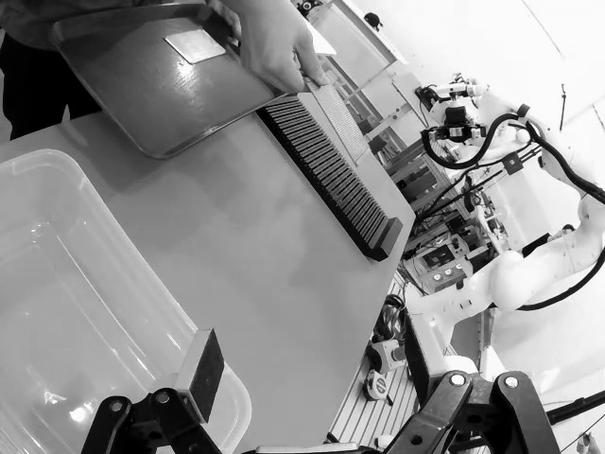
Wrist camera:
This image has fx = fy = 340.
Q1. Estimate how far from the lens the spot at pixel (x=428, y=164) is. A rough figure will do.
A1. The camera is 236 cm from the spot at pixel (x=428, y=164).

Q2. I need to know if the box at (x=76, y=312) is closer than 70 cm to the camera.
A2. Yes.

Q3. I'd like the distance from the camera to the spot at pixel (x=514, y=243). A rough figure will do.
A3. The depth is 226 cm.

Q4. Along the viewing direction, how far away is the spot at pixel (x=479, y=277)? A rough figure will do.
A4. About 90 cm from the camera.

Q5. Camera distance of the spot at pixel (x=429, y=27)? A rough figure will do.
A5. Depth: 328 cm.

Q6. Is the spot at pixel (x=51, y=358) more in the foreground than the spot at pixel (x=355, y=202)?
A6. Yes.

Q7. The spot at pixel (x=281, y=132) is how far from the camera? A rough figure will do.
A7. I'd say 73 cm.

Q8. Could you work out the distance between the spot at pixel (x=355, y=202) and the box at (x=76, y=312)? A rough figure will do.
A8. They're about 64 cm apart.

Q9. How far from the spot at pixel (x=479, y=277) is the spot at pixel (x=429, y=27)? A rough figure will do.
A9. Estimated: 357 cm.

